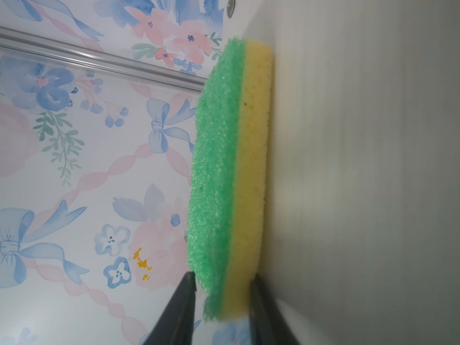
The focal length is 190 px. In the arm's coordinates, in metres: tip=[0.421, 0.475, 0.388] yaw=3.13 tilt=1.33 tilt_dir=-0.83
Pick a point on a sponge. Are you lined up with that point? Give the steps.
Sponge: at (229, 161)
Going straight down, the gripper lands at: (219, 282)
Gap right in the picture ≈ 0.023 m
Gap up in the picture ≈ 0.050 m
Picture right, in the arm's axes = (cos(yaw), sin(yaw)) = (cos(3.13), sin(3.13)) = (-1.000, 0.012)
Picture up, in the arm's axes = (-sin(yaw), cos(yaw)) = (-0.012, -1.000)
Move = gap right × picture right + gap up × picture up = 0.023 × (-1.000, 0.012) + 0.050 × (-0.012, -1.000) = (-0.024, -0.050) m
Goal = tip + move = (0.421, 0.475) + (-0.024, -0.050) = (0.397, 0.425) m
Distance to move = √((-0.024)² + (-0.050)²) = 0.055 m
Lined up (within 0.02 m)? 0.055 ≥ 0.02, so no
